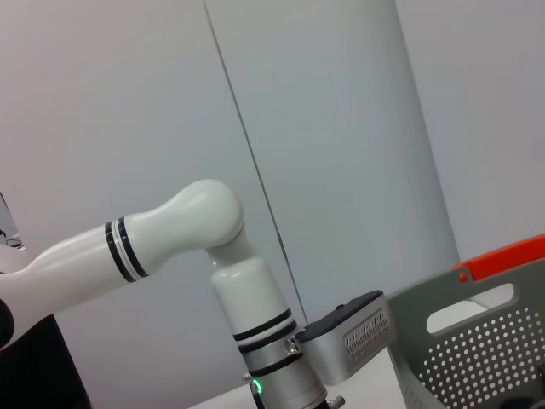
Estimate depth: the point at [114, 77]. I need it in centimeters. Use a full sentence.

The range from the camera to the point at [114, 77] is 83.2cm.

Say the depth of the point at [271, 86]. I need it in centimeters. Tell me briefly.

The depth of the point at [271, 86] is 85.1cm.

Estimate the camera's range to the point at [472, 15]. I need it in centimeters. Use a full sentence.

By my estimate, the point at [472, 15] is 70.2cm from the camera.

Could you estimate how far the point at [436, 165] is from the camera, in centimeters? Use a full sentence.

The range from the camera to the point at [436, 165] is 88.4cm.

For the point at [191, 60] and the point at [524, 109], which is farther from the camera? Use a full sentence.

Of the point at [191, 60] and the point at [524, 109], the more distant from the viewpoint is the point at [191, 60].

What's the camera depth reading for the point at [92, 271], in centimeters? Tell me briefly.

The point at [92, 271] appears at a camera distance of 45.1cm.

